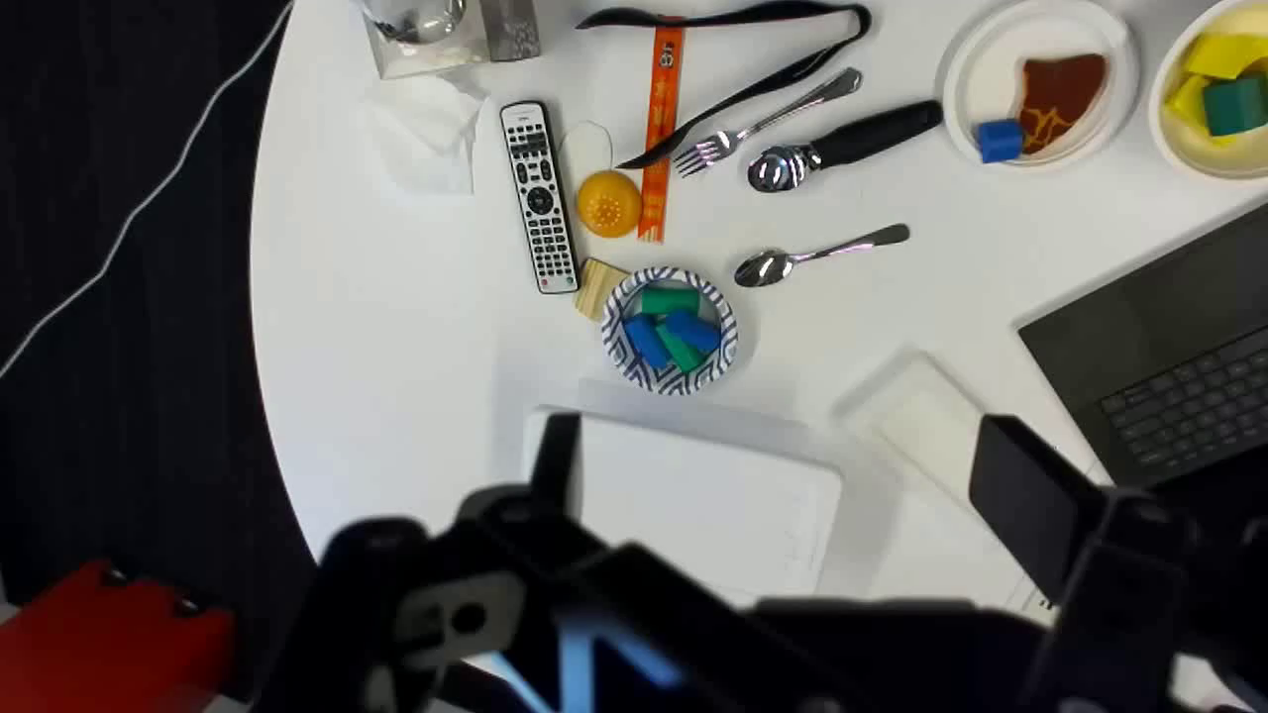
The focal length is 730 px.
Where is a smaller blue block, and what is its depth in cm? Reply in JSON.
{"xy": [640, 325], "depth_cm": 81.2}
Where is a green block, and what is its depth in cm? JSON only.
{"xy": [688, 357], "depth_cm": 81.1}
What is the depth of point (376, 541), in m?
0.105
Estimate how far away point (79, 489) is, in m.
2.470
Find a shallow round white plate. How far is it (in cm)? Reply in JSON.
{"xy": [997, 46], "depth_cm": 63.3}
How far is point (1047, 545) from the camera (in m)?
0.131
